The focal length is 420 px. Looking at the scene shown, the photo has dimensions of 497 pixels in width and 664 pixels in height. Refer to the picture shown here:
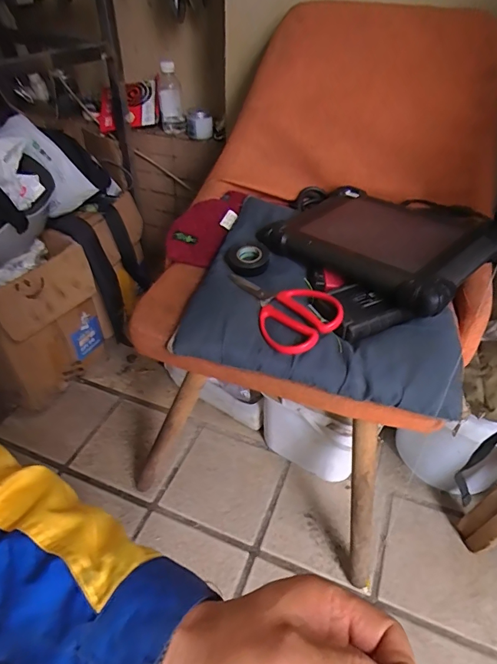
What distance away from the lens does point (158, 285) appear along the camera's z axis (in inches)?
25.90

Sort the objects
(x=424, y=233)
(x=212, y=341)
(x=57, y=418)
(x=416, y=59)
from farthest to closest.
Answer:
1. (x=57, y=418)
2. (x=416, y=59)
3. (x=424, y=233)
4. (x=212, y=341)

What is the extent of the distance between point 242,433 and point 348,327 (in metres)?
0.517

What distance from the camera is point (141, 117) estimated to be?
107.8 centimetres

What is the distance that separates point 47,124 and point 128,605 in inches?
46.16

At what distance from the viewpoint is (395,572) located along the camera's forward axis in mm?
752

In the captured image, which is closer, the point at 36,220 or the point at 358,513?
the point at 358,513

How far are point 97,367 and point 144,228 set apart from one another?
406mm

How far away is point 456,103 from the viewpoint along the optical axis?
0.685 meters

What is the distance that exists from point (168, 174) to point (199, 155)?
106 mm

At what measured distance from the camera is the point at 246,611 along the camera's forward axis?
0.238 metres

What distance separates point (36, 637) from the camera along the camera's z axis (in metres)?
0.252

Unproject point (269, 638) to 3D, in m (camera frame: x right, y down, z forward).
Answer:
(0.011, 0.158, 0.219)

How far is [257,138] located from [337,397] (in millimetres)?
485

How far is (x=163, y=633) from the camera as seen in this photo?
236 millimetres

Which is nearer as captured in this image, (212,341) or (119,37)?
(212,341)

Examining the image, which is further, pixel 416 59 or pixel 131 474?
pixel 131 474

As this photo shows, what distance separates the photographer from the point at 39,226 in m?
0.812

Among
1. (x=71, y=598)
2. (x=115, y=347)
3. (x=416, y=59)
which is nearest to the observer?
(x=71, y=598)

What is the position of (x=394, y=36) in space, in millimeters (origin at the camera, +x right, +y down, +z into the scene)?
(246, -499, 717)

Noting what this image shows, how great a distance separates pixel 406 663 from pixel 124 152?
3.730 ft

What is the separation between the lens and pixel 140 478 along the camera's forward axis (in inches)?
32.57

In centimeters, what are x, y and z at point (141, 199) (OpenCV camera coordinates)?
(-30.7, -37.8, 121.2)
